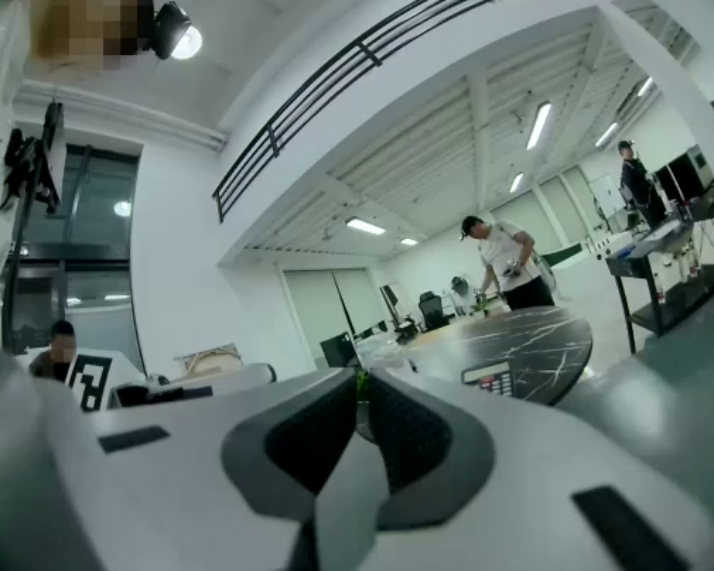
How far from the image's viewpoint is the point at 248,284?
330.4 centimetres

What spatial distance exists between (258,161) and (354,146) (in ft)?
5.067

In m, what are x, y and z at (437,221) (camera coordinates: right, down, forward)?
(2.226, -1.744, 5.479)

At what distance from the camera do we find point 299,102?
205.3 centimetres

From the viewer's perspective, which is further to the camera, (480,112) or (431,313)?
(431,313)

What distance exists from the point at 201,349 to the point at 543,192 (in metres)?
8.142

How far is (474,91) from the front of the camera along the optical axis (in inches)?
60.58

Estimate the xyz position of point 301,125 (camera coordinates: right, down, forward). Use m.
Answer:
(-0.650, -1.863, 2.046)

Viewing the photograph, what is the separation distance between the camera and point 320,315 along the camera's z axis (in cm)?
459.8

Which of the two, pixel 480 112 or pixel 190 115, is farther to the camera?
pixel 190 115

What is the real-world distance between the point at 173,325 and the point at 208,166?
9.818 feet

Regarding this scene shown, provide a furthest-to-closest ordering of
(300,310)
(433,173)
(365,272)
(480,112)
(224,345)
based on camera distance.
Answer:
(365,272)
(300,310)
(433,173)
(224,345)
(480,112)

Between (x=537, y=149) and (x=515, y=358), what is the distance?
4.949 m

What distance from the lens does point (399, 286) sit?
23.604ft

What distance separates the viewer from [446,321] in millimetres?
4246

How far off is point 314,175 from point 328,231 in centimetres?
137.7

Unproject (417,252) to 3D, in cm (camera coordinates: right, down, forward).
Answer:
(197.9, -106.1, 670.9)

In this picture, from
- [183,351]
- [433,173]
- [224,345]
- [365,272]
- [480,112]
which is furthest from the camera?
[365,272]

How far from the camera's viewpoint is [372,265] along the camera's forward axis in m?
6.951

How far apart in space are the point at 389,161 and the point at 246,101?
2907 mm

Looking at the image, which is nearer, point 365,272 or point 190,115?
point 190,115

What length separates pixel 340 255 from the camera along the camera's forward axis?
18.780ft

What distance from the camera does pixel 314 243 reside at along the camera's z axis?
436.2cm
